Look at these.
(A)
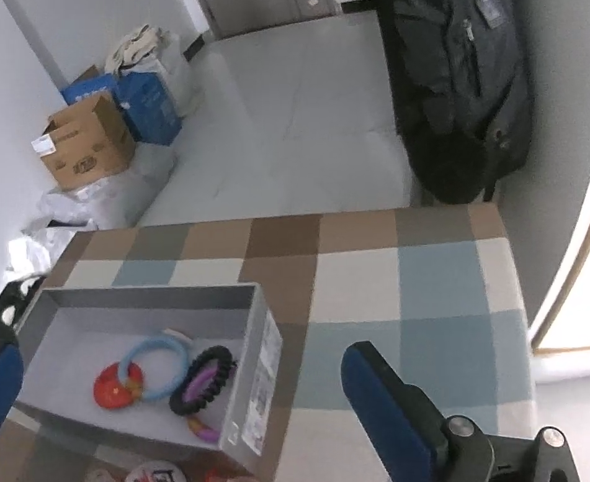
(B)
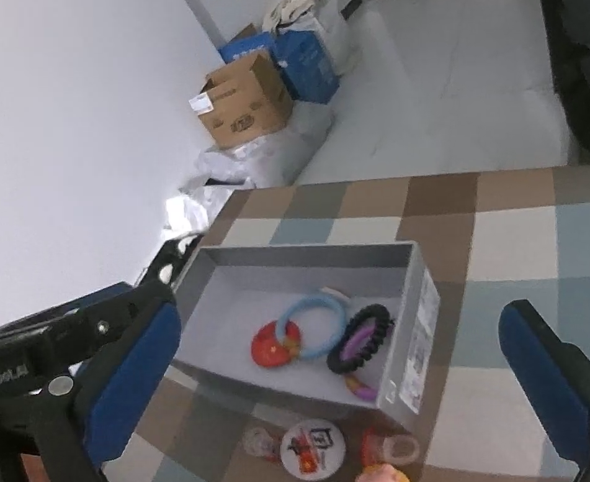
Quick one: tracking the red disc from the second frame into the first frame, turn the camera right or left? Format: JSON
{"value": "left"}

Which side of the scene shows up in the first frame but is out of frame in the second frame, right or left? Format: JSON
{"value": "right"}

